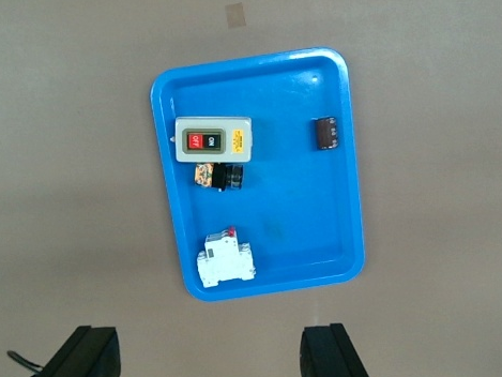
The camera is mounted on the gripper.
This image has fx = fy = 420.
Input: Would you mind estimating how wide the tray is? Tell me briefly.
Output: The tray is approximately 259 mm in width.
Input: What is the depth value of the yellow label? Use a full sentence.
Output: The distance between the camera and the yellow label comes out to 529 mm.
